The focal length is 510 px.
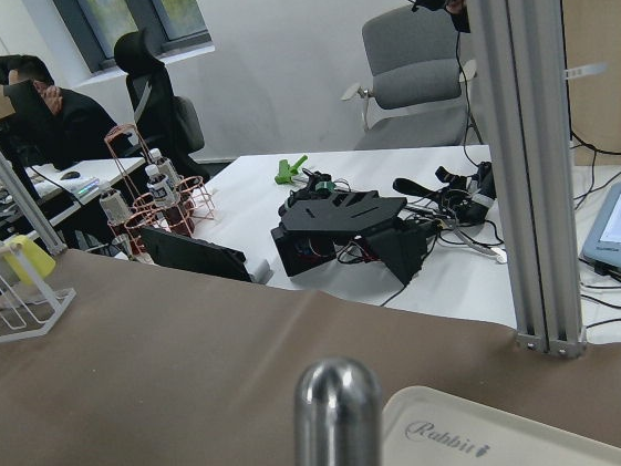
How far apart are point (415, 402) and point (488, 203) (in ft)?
1.634

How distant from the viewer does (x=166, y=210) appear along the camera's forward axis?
4.402 feet

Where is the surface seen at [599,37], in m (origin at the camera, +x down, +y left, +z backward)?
(-0.347, -0.512, -0.928)

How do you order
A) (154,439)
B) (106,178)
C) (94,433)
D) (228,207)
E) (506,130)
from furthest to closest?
(106,178)
(228,207)
(94,433)
(154,439)
(506,130)

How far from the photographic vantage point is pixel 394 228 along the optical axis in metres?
0.894

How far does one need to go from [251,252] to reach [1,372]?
0.559 metres

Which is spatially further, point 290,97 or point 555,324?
point 290,97

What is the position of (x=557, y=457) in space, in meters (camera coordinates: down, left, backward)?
(0.212, -0.233, -0.485)

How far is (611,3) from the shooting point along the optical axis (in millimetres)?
896

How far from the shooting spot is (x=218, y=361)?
76.0cm

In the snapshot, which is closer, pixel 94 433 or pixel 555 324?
pixel 555 324

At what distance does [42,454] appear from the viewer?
0.713 m

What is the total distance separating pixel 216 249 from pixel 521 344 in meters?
0.567

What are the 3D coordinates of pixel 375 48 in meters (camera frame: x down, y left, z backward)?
(-0.867, -0.306, -2.433)

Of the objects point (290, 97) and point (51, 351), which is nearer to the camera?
point (51, 351)

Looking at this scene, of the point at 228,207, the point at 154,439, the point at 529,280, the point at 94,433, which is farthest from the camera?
the point at 228,207

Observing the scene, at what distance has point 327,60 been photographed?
2846 millimetres

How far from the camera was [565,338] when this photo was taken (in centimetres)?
56.3

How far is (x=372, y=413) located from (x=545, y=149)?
390 millimetres

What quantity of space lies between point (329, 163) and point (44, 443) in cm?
101.6

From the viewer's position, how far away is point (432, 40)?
233.3 centimetres

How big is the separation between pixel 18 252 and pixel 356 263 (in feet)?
2.177

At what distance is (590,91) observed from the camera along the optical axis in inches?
38.85
